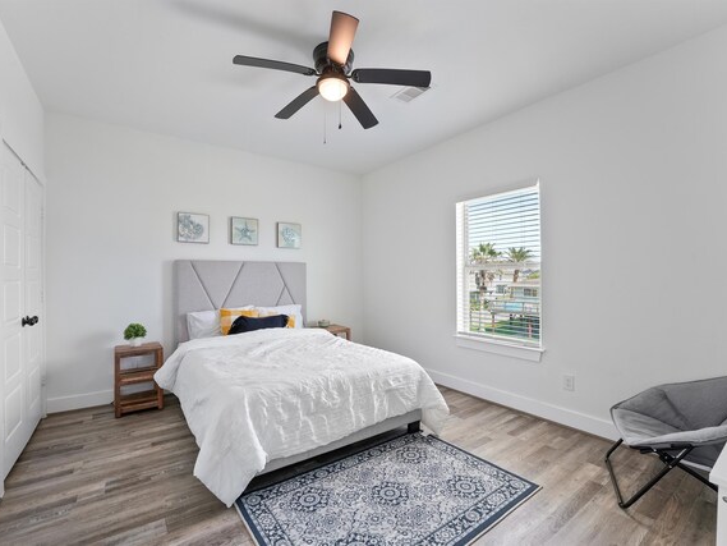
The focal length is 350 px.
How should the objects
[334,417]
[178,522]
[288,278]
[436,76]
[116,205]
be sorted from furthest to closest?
[288,278], [116,205], [436,76], [334,417], [178,522]

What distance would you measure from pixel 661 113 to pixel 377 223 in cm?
316

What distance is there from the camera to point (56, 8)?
1.96 meters

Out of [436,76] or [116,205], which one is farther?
[116,205]

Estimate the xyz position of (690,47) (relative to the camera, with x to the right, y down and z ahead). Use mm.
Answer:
(2156, -1486, 2361)

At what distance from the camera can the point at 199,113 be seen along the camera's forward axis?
3216 millimetres

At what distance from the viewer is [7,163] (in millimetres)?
2126

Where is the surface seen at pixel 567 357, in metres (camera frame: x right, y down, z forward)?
(1.72, 0.71, 2.98)

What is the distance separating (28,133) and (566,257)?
4.43 m

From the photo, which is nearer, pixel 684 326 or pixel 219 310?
pixel 684 326

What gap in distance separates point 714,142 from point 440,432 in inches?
107

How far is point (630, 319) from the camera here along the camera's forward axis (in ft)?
8.68

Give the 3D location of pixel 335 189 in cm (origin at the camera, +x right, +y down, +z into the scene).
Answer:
(-42, -121, 505)

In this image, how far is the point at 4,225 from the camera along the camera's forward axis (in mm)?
2071

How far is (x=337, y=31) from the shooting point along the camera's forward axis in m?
1.85

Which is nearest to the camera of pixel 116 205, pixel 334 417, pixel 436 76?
pixel 334 417

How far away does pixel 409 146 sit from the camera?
4134 millimetres

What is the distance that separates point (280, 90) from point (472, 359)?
10.4ft

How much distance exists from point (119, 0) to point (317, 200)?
10.1 feet

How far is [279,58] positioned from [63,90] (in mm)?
1907

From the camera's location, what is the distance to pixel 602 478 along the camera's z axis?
2.21 m

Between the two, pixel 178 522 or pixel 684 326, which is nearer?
pixel 178 522

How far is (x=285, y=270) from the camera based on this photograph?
4426mm
